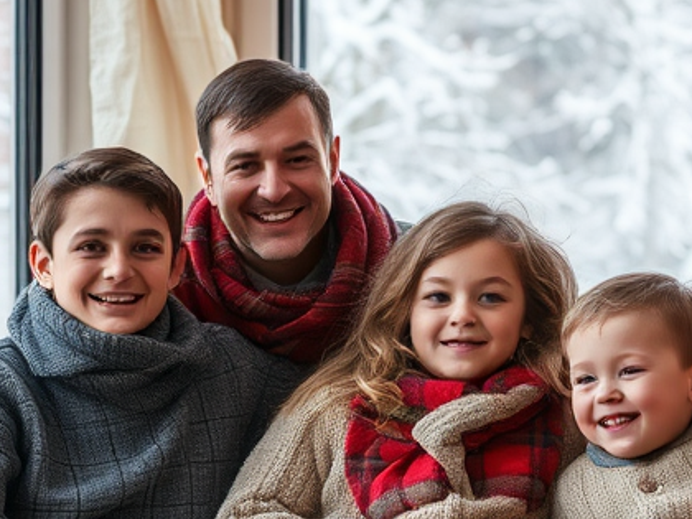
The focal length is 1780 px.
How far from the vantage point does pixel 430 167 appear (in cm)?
373

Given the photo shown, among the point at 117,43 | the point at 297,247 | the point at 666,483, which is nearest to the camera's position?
the point at 666,483

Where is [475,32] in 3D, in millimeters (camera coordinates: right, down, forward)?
(271, -477, 3736)

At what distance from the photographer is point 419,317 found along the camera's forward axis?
2.62 m

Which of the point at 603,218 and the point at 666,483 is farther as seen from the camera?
the point at 603,218

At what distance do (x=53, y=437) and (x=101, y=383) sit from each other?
10cm

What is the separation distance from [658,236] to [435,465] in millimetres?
1240

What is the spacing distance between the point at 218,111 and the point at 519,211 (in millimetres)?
508

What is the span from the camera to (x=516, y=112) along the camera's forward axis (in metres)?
3.71

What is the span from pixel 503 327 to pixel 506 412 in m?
0.15

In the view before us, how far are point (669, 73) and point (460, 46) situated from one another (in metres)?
0.45

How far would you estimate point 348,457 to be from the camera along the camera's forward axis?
8.40 ft

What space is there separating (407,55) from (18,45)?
813 mm

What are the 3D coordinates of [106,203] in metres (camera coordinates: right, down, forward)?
(-0.35, -0.08, 2.62)

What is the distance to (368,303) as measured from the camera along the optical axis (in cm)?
271

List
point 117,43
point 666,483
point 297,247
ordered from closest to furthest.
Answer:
point 666,483
point 297,247
point 117,43

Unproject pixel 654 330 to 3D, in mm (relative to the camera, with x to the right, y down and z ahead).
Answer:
(418, 96, 2406)

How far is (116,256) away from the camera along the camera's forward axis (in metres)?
2.59

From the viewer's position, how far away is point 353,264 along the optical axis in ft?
9.31

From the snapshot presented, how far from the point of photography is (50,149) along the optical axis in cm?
350

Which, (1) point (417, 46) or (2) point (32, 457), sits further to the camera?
(1) point (417, 46)

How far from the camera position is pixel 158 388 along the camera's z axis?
265cm

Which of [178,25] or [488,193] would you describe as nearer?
[488,193]
